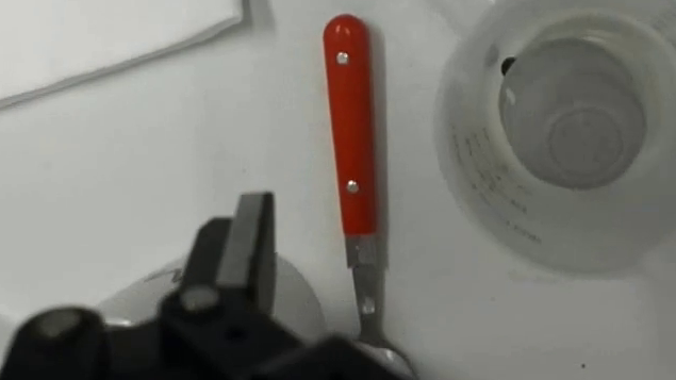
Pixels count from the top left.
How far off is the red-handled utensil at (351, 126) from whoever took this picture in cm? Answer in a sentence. Measured from the camera, the red-handled utensil at (351, 126) is 30.5 cm away.
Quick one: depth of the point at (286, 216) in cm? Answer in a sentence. The camera depth at the point at (286, 216) is 33.4 cm.
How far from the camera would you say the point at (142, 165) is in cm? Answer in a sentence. The point at (142, 165) is at a depth of 35.0 cm.
